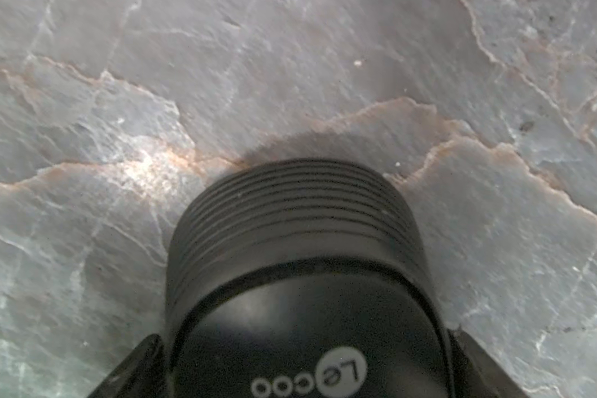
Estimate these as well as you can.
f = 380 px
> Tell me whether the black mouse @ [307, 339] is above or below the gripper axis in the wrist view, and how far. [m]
Up: 0.031 m
